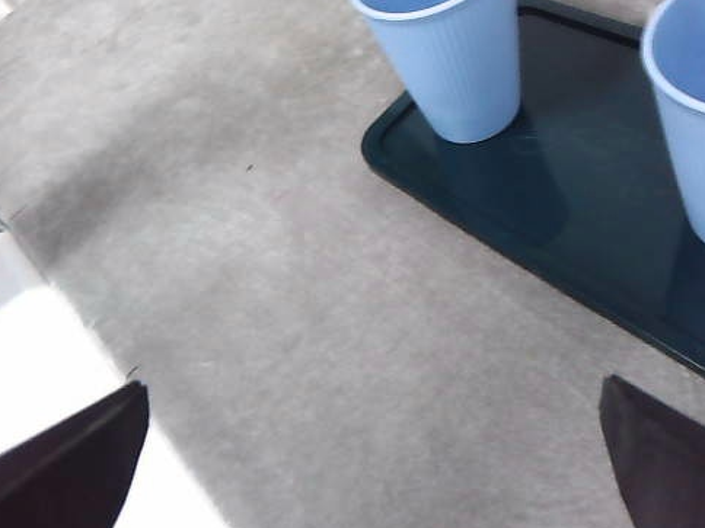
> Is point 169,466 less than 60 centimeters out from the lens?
yes
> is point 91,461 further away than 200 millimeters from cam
no
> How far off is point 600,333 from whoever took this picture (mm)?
about 303 millimeters
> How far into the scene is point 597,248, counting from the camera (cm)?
about 32.3 centimeters
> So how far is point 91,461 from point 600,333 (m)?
about 0.253 meters
